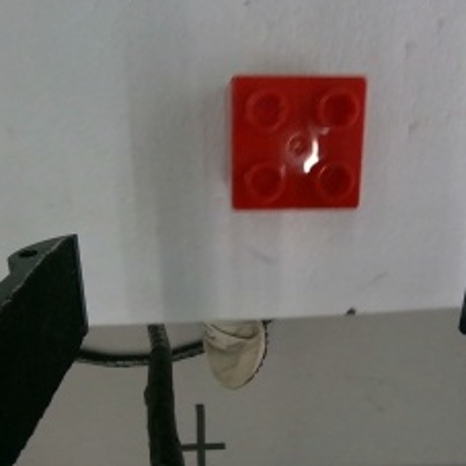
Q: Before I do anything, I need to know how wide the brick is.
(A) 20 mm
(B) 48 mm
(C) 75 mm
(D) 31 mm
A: D
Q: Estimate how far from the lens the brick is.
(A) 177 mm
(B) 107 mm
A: B
